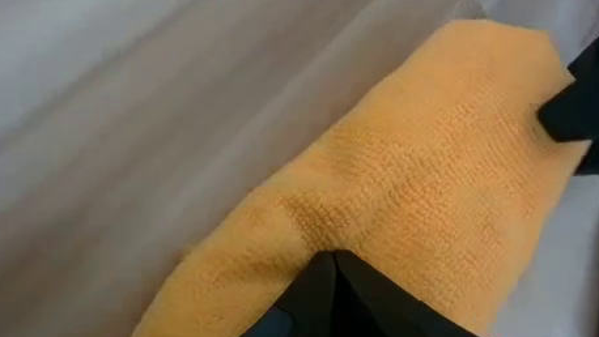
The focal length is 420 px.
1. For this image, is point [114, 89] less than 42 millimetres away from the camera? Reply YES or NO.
NO.
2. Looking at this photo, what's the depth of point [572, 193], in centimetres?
22.7
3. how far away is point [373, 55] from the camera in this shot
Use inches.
6.0
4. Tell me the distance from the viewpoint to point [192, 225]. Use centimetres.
10.3
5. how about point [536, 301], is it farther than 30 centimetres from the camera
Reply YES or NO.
NO.
